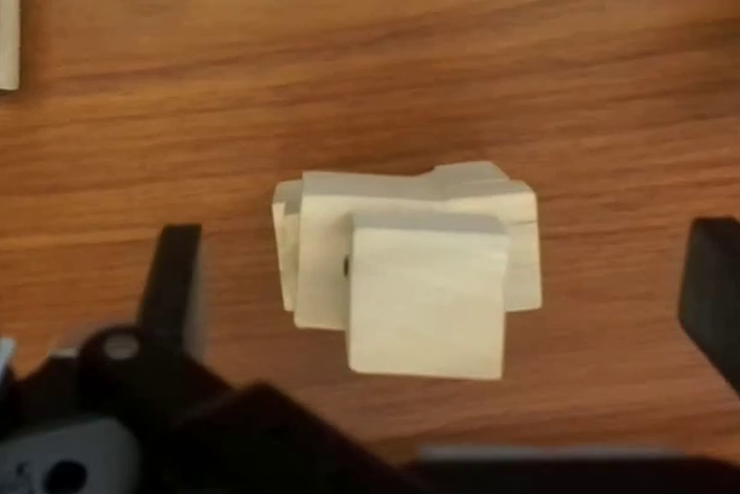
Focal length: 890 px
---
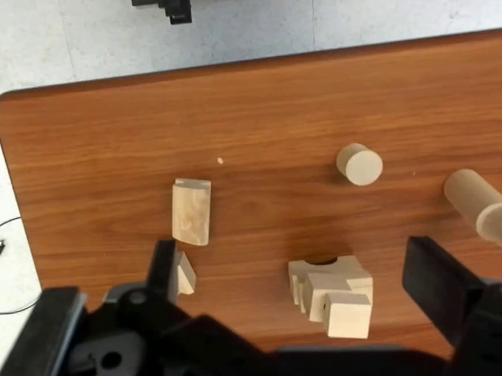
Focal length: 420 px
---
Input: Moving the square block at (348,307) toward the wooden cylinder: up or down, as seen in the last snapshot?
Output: up
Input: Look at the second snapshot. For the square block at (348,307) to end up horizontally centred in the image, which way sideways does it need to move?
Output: left
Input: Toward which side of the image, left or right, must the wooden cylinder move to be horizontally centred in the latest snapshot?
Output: left
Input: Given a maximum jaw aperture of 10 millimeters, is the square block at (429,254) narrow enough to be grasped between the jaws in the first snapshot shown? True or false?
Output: False.
